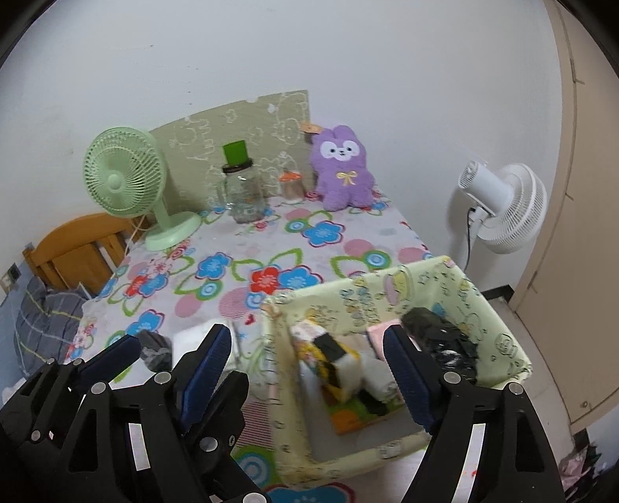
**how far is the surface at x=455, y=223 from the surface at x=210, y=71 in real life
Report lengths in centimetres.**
approx. 91.6 cm

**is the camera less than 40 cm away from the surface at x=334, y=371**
yes

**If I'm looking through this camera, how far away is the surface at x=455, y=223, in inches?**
approx. 30.4 in

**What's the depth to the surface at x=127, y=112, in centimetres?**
approx. 46.3 cm

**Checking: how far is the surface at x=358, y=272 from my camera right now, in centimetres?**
approx. 37.3 cm

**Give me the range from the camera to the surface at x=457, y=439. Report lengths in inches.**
approx. 1.6 in

